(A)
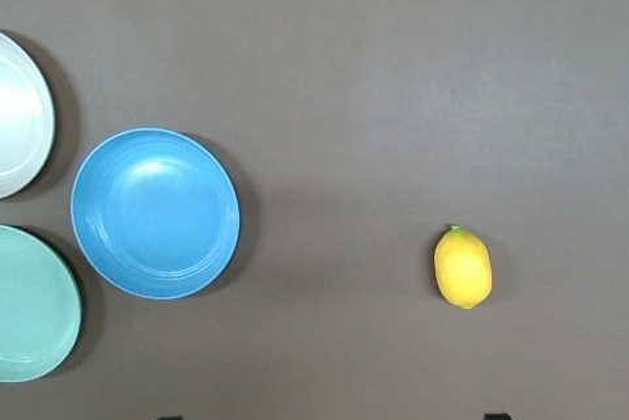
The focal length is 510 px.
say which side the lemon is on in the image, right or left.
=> right
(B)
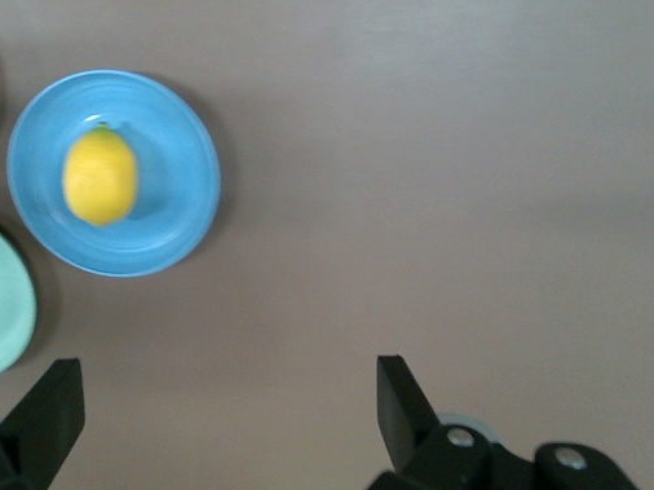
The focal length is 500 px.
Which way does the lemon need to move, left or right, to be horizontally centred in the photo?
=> right
